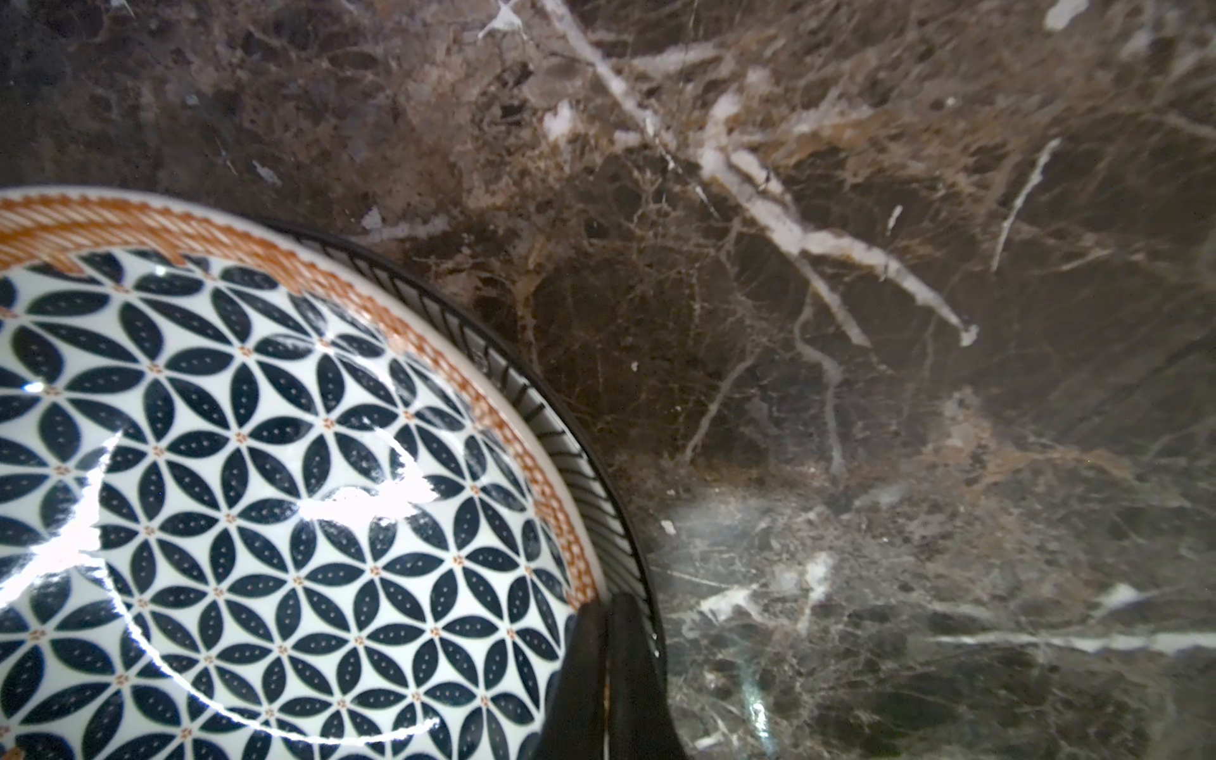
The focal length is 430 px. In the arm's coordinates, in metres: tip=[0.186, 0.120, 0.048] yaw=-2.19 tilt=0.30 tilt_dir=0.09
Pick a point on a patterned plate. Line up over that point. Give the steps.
Patterned plate: pixel (301, 568)
Spot straight below the gripper: (630, 512)
Error right in the image ≈ -0.103 m
Error up in the image ≈ -0.017 m
Image right, in the arm's axes = (cos(yaw), sin(yaw)) = (cos(-2.19), sin(-2.19)) = (-0.580, -0.814)
Image up, in the arm's axes = (-sin(yaw), cos(yaw)) = (0.814, -0.580)
Move = error right * image right + error up * image up = -0.103 * (-0.580, -0.814) + (-0.017) * (0.814, -0.580) = (0.046, 0.094) m
New position = tip + move = (0.186, 0.120) + (0.046, 0.094) = (0.232, 0.214) m
Distance to move = sqrt(0.046^2 + 0.094^2) = 0.105 m
Lined up already (within 0.02 m)? 0.105 >= 0.02, so no
